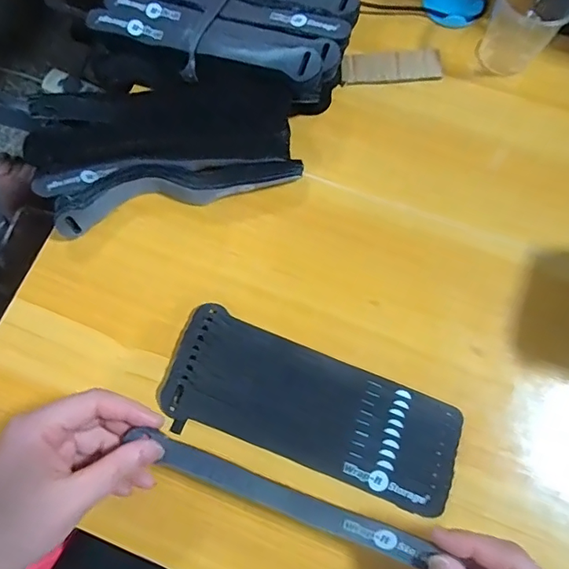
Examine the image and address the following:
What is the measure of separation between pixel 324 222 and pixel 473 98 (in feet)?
0.613

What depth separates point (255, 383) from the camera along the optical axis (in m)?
0.343

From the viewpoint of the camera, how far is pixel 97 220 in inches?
15.15

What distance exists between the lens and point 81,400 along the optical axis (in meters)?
0.272

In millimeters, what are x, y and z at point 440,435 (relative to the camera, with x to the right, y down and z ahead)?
(106, 102, 328)

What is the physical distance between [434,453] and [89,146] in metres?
0.346

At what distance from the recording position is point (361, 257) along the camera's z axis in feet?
1.241

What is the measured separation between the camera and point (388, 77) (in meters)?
0.435

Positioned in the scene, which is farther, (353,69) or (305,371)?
(353,69)

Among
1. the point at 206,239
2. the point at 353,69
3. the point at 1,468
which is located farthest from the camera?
the point at 353,69

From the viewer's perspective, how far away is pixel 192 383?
33.8cm

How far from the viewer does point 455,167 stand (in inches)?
16.25

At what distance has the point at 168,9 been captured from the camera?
42.1 centimetres

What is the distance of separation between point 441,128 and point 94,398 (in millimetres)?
349

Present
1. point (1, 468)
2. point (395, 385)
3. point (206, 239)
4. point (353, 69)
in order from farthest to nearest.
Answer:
1. point (353, 69)
2. point (206, 239)
3. point (395, 385)
4. point (1, 468)

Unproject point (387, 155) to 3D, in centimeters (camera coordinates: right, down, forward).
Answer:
(8.8, -11.0, 41.2)

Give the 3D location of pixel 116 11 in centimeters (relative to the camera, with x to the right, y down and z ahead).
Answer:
(-14.5, -23.6, 41.9)

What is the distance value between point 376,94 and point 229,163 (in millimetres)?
149

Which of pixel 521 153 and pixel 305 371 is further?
pixel 521 153

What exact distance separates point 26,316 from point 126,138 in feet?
0.526

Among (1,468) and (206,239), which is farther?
(206,239)

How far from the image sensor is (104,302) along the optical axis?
37.3 centimetres

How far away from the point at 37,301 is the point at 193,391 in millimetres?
143
